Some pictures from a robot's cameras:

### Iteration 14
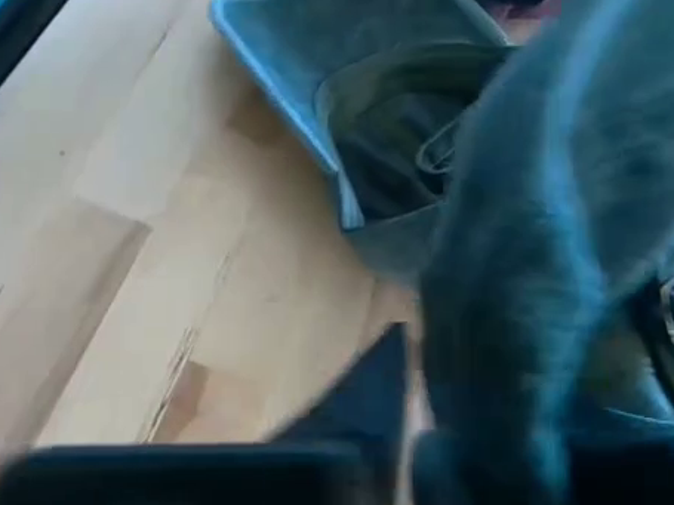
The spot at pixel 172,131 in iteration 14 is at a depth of 11 in.

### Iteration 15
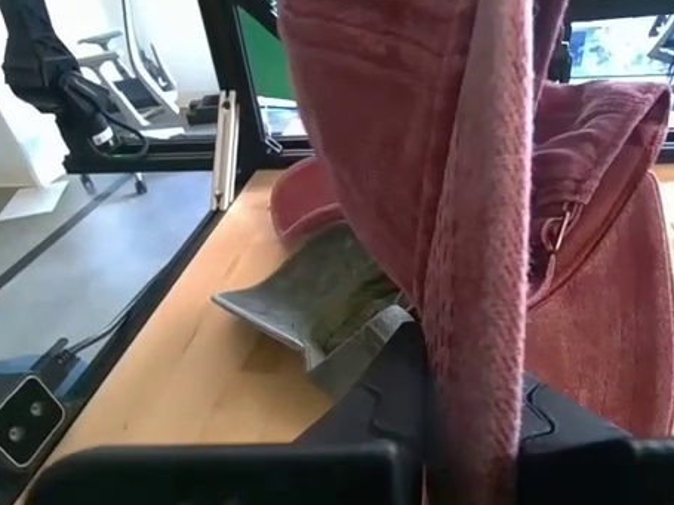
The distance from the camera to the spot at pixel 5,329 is 73 in.
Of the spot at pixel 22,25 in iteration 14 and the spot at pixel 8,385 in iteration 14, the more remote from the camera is the spot at pixel 22,25 in iteration 14.
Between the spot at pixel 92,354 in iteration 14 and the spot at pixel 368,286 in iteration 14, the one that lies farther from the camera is the spot at pixel 368,286 in iteration 14.
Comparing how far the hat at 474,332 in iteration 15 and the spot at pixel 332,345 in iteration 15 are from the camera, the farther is the spot at pixel 332,345 in iteration 15.
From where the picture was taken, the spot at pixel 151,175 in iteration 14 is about 10 in away.
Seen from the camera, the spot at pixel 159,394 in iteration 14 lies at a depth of 9 in.
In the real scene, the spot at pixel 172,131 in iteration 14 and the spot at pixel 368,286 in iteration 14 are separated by 5 in, point to point.
